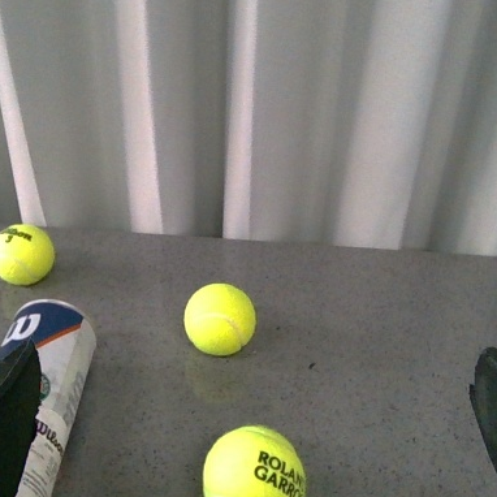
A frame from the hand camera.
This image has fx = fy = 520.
- Would you need to slide right to line up with the tennis ball located at (253, 470)?
- yes
- how far forward along the gripper's axis is the tennis ball located at (253, 470) relative to the finger tips
(Unit: millimetres)
- approx. 127 millimetres
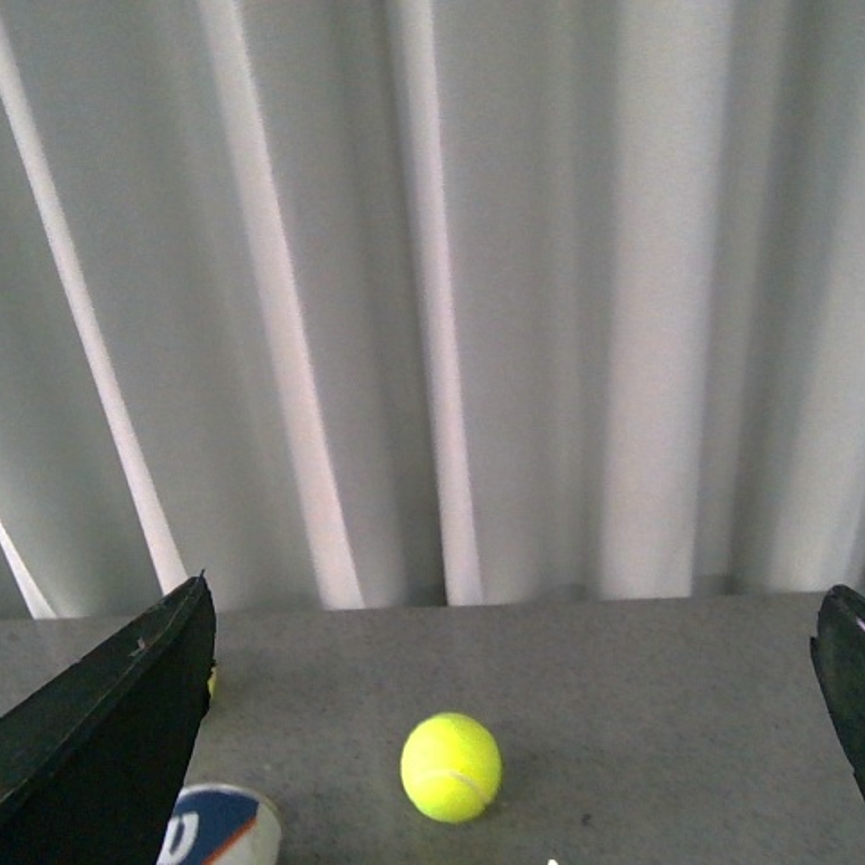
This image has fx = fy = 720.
- Would you need to slide right to line up with the can located at (222, 824)?
- no
- how far forward along the gripper's axis is the tennis ball located at (451, 757) relative to the finger tips
(Unit: millimetres)
- approx. 220 millimetres
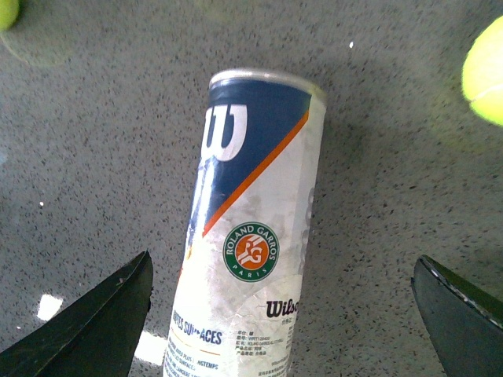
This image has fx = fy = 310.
- Would you need to slide right to line up with the can located at (238, 294)?
- no
- how far forward along the gripper's axis is the tennis ball located at (482, 68) relative to the finger tips
(Unit: millimetres)
- approx. 103 millimetres
